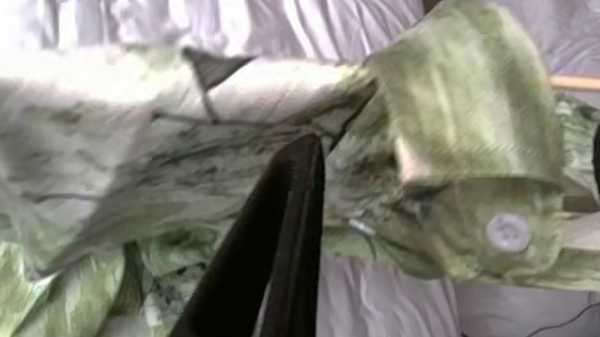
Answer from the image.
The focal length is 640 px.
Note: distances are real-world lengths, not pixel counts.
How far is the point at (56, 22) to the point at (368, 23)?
45.9 cm.

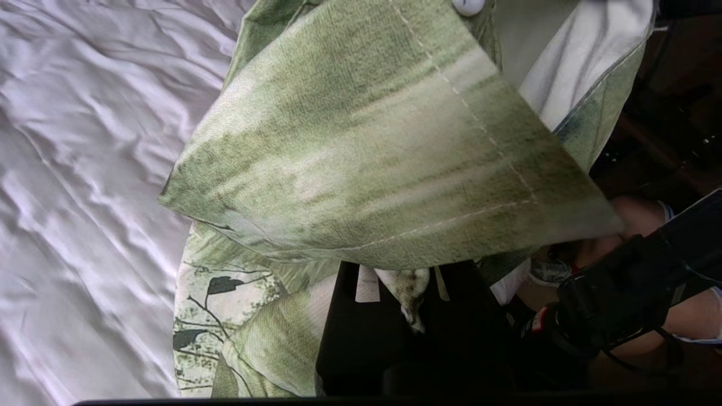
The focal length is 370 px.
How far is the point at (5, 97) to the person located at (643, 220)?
141.2 cm.

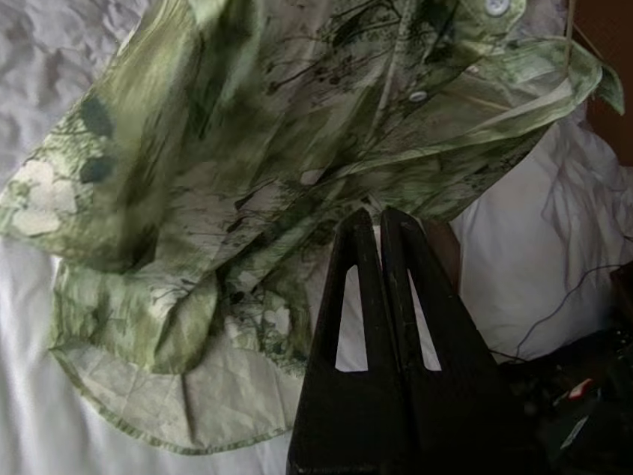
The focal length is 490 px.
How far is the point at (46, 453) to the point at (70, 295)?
16.2 cm.

